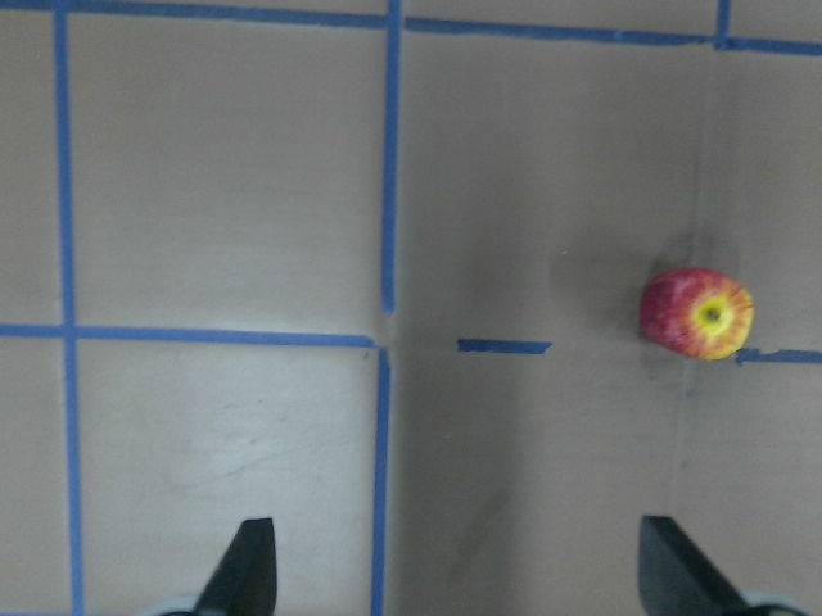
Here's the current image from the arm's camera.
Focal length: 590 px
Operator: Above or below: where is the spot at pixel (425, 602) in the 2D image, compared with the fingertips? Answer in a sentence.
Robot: In the 2D image, the spot at pixel (425, 602) is below the fingertips.
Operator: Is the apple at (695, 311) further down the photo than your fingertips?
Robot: No.
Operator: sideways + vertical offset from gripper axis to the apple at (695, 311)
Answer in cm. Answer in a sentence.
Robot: To line the gripper up with the apple at (695, 311) in its own frame, it should move 17.9 centimeters right and 3.1 centimeters up.
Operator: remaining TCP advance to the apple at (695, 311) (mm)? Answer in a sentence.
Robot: Only counting the approach direction, the apple at (695, 311) is forward of the fingertip plane by 249 millimeters.
